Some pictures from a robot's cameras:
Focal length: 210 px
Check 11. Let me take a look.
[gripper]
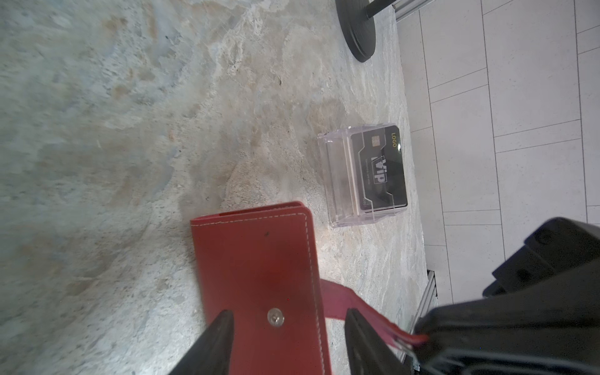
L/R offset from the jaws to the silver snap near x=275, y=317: Left 7 mm
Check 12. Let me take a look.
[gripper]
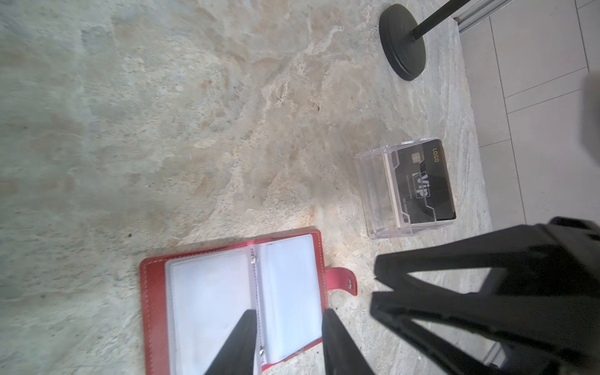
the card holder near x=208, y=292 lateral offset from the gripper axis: Left 62 mm
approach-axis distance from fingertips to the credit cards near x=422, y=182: 176 mm
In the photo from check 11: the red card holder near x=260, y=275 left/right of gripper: Left
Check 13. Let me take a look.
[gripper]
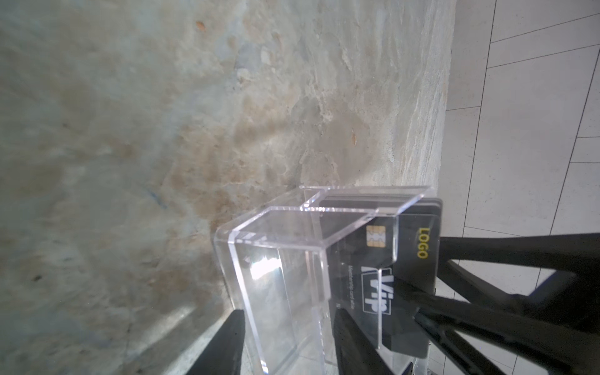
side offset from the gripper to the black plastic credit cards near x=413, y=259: Right 58 mm
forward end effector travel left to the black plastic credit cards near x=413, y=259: 13 mm
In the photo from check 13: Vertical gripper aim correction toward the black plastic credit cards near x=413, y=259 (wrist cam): Up
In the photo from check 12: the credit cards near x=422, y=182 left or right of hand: Right
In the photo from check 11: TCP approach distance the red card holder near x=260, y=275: 22 mm
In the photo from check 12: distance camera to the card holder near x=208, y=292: 161 mm
